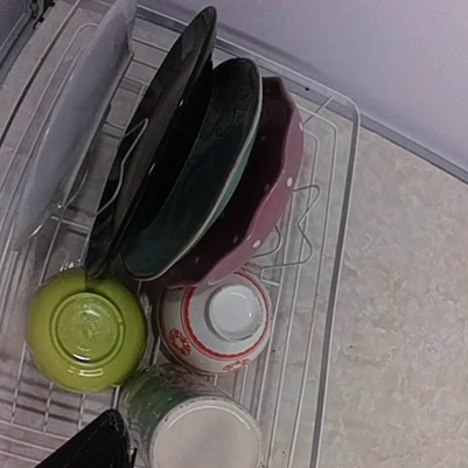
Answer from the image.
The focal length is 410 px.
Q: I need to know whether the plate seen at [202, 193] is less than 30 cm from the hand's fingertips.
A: yes
